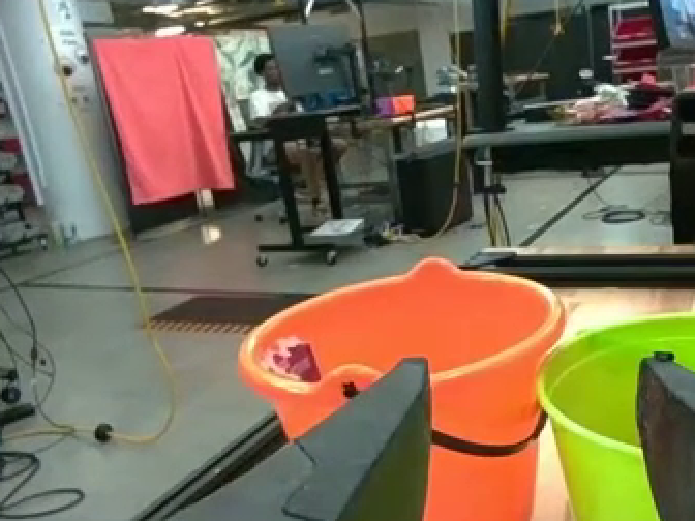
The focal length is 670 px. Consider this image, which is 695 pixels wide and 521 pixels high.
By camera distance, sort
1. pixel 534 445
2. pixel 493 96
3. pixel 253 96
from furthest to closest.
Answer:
1. pixel 253 96
2. pixel 493 96
3. pixel 534 445

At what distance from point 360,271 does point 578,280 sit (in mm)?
3438

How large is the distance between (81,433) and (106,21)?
405.5cm

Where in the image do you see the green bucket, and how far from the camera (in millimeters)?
[615, 480], 240 millimeters

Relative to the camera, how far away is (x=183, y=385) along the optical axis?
9.867 feet

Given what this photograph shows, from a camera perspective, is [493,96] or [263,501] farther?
[493,96]

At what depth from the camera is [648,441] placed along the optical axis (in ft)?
0.305

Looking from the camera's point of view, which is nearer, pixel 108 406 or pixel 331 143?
pixel 108 406

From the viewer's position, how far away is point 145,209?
5763mm

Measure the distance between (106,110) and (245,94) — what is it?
3.276ft

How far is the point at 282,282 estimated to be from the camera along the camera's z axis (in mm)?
4283

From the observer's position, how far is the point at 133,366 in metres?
3.340

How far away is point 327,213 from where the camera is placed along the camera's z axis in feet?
16.894

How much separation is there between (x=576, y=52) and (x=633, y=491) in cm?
405.7

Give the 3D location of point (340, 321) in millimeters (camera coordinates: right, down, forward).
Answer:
(-3, 38, 422)

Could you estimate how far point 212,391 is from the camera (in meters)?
2.876

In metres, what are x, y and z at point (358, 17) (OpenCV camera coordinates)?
(0.100, -1.760, 4.935)

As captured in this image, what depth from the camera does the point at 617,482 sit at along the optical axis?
24.0 centimetres
